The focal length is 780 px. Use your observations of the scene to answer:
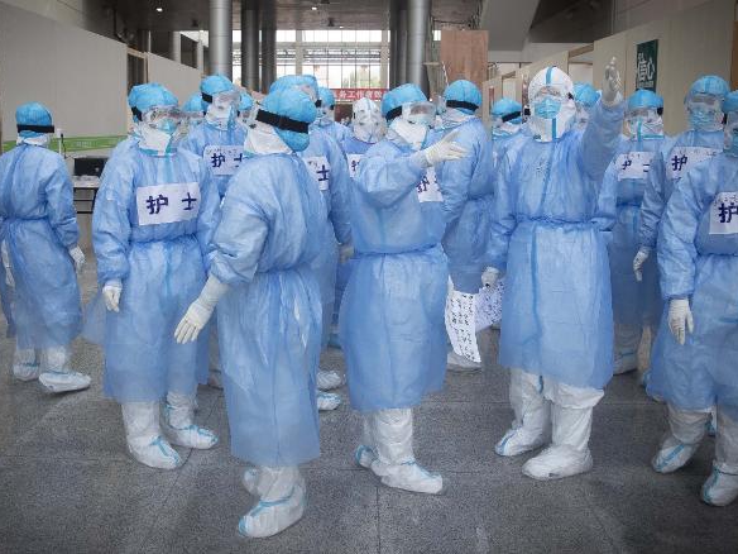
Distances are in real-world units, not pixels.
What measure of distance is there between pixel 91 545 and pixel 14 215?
2198 millimetres

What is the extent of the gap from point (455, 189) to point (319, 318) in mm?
1874

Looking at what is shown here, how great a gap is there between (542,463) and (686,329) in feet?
2.75

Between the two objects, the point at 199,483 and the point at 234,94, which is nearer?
the point at 199,483

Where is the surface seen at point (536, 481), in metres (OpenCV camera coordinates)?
(0.73, 0.89, 3.45)

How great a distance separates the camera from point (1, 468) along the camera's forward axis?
343 centimetres

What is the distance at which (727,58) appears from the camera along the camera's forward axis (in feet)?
21.4

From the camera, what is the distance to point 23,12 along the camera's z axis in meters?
8.33

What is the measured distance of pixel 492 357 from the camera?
5424mm

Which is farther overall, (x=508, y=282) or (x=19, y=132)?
(x=19, y=132)

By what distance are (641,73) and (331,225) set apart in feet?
17.0

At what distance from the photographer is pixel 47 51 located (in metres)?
9.04

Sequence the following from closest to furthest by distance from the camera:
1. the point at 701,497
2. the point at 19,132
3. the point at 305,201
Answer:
the point at 305,201 → the point at 701,497 → the point at 19,132

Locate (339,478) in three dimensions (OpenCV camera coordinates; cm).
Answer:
(-13, 89, 343)

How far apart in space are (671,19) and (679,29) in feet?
0.60

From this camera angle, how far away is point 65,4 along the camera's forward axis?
1393cm

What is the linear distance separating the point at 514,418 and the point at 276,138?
7.18 feet

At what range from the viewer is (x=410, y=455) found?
10.9 feet

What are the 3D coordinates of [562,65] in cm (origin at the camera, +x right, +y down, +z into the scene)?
(230, -252, 943)

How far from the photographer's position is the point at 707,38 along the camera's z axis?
6784 millimetres

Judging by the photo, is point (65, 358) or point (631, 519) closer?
point (631, 519)

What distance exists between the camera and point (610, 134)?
3042mm

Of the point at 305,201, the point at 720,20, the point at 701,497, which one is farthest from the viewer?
the point at 720,20
